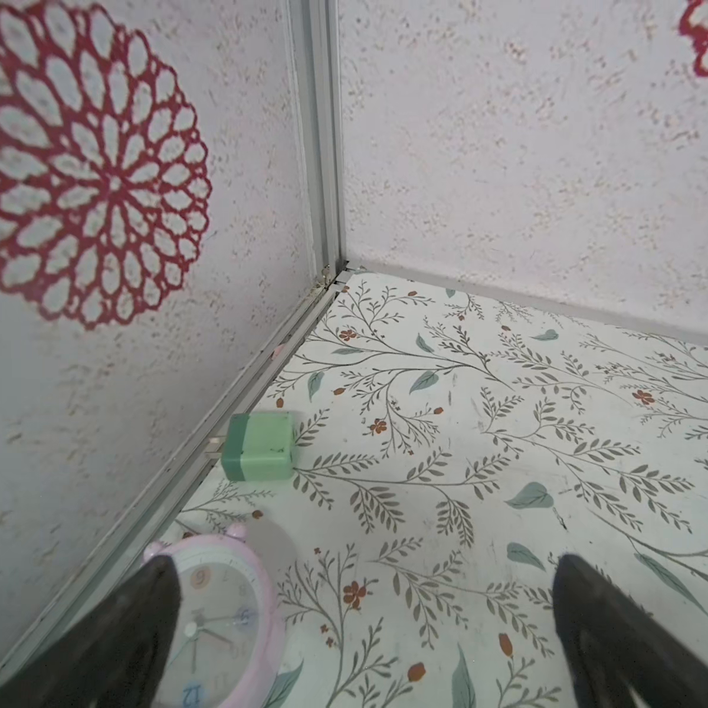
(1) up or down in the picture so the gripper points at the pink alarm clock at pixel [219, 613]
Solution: Down
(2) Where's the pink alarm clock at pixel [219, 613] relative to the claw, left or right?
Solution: Left
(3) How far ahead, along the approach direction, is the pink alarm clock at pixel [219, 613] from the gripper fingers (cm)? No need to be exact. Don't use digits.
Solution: Six centimetres
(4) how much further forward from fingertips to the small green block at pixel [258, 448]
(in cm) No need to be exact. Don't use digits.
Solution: Fifteen centimetres
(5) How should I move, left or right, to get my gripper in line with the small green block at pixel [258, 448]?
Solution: Left
